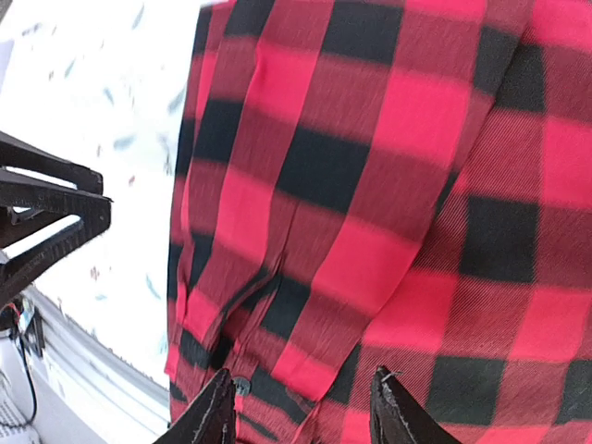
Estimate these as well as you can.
For the log: distance between pixel (417,187) and pixel (421,246)? Measure in cm.

2.7 cm

Is pixel (421,246) nearer than 6.2 cm to the camera or not? Answer yes or no.

No

Which has more distance from the camera: pixel (388,61) or pixel (255,319)?

Pixel (255,319)

Camera distance of pixel (286,324)? Measure in cm.

15.7 cm

How far away from the viewer does pixel (295,230) sit? Measure in cm.

15.4 cm

Pixel (549,173) and pixel (388,61): distance? Measure in cm.

9.4 cm

Pixel (286,324) is how far from pixel (295,230)? Measure in cm.

4.9 cm

Give me the depth of pixel (417,187). Measure in cm.

13.4 cm

